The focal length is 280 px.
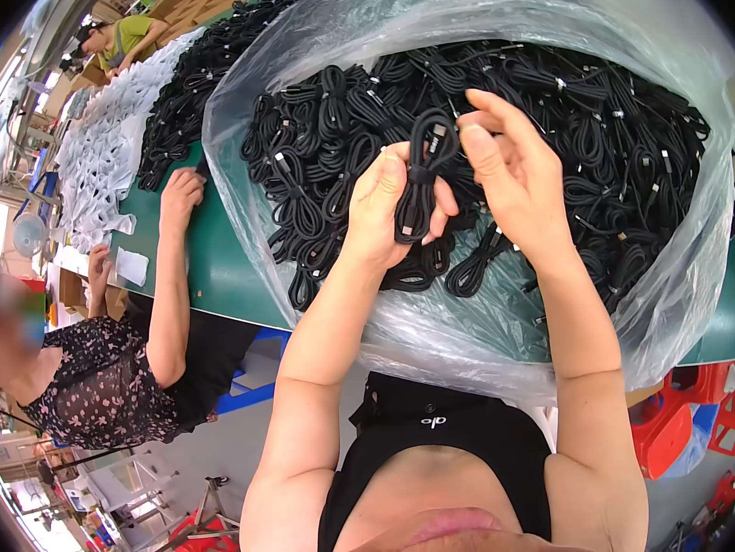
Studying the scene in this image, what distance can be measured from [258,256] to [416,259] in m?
0.202

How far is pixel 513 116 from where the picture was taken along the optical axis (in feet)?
0.484

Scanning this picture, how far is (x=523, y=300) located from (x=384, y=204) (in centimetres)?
22.9

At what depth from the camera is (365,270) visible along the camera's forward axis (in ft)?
0.844

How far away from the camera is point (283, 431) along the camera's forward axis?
265 mm

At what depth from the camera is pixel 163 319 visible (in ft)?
1.224

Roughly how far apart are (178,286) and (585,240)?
599 mm

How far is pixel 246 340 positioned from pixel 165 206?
13.99 inches

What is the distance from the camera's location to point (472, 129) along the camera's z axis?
0.472 feet

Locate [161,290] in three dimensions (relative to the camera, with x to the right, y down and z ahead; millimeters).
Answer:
(-349, 23, 384)

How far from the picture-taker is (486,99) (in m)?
0.159

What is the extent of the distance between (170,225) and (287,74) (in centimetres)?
31.2

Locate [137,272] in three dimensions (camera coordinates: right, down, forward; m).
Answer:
(-0.518, -0.012, 0.477)

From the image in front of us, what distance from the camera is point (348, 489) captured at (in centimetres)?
20.0

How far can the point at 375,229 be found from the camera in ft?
0.730

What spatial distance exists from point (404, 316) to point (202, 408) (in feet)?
1.868

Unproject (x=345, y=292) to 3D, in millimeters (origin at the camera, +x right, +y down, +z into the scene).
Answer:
(-21, 16, 276)

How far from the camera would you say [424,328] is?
330 millimetres

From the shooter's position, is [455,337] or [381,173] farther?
[455,337]
